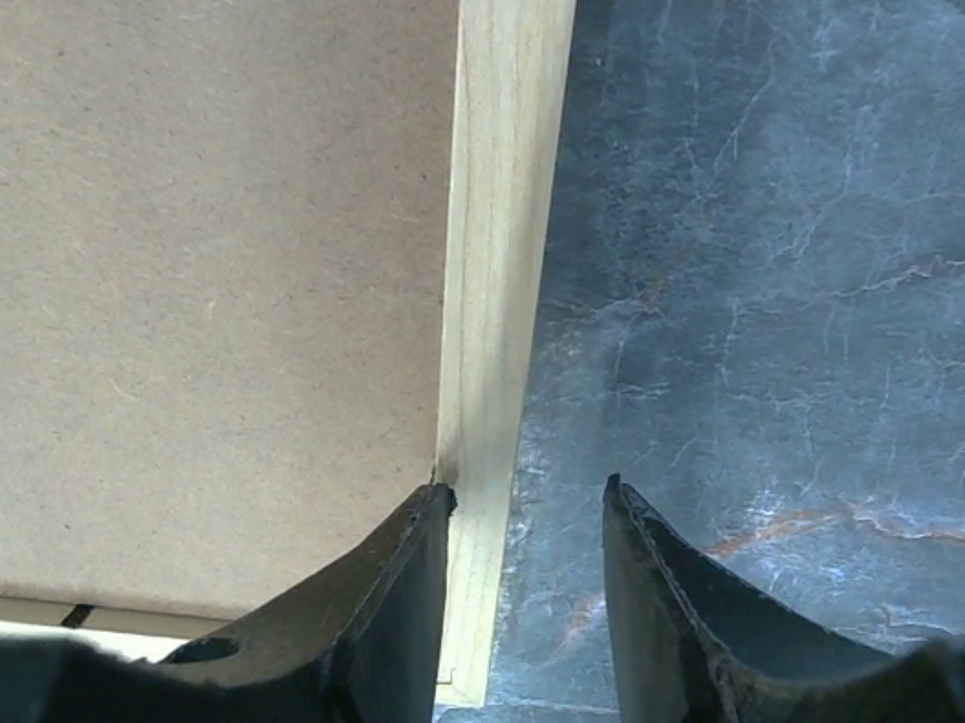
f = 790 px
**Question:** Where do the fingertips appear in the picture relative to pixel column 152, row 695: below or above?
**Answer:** above

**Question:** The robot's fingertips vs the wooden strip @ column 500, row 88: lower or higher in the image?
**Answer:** lower

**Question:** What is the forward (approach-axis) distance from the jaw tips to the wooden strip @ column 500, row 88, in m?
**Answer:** 0.026

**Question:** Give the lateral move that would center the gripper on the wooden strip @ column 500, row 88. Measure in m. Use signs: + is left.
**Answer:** 0.003

